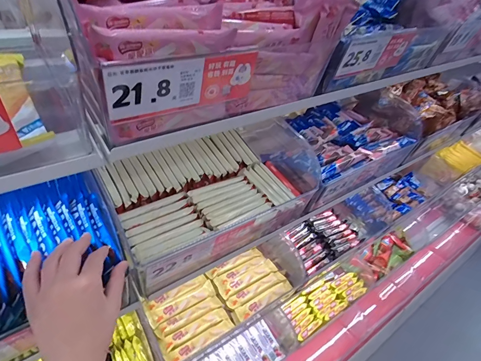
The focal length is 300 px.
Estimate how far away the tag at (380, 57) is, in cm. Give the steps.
Edges: (333, 79), (416, 29)
Real size ≈ 15.7 cm
Apparent size = sqrt((416 - 333)^2 + (79 - 29)^2) = 97 px
Depth = focal length * real size / apparent size = 300 * 15.7 / 97 = 48.6 cm
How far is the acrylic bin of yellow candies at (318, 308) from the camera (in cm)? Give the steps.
Edges: (291, 324), (357, 273)
Real size ≈ 26.4 cm
Apparent size = sqrt((357 - 291)^2 + (324 - 273)^2) = 83 px
Depth = focal length * real size / apparent size = 300 * 26.4 / 83 = 95.4 cm
